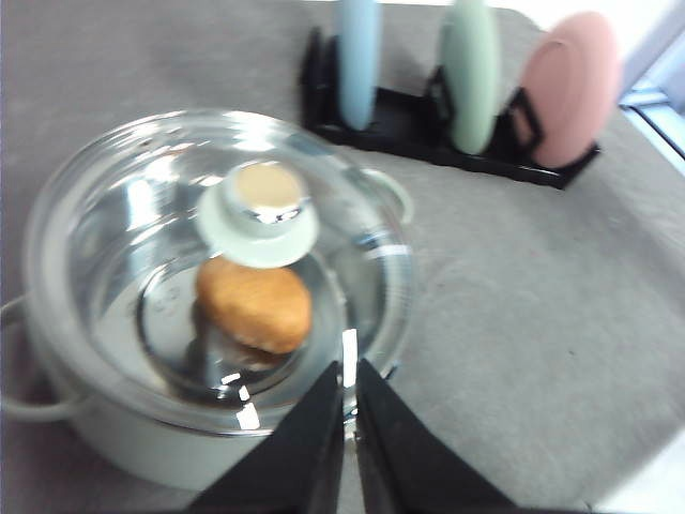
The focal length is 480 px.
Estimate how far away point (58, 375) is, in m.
0.257
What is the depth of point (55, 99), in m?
0.518
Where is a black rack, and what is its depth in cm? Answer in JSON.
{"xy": [410, 123], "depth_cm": 68.9}
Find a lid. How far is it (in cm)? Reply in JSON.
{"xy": [165, 193], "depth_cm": 36.8}
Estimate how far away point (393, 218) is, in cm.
38.6
